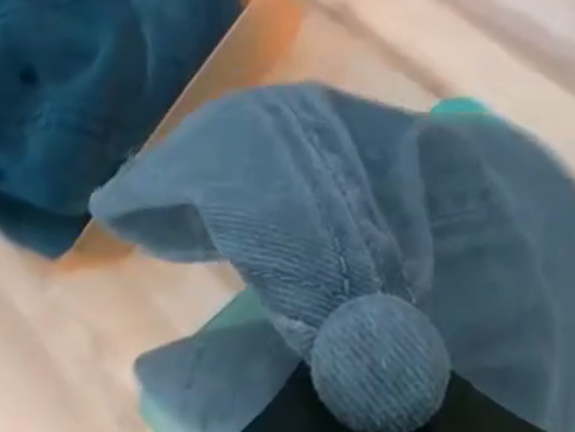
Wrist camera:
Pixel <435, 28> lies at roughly 0.34 m from the camera.
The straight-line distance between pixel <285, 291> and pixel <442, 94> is 0.27 m.
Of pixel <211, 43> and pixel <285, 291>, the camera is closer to pixel <285, 291>.
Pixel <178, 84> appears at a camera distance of 0.34 m.
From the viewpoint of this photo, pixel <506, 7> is 0.33 m away.
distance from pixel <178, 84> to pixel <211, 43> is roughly 0.04 m
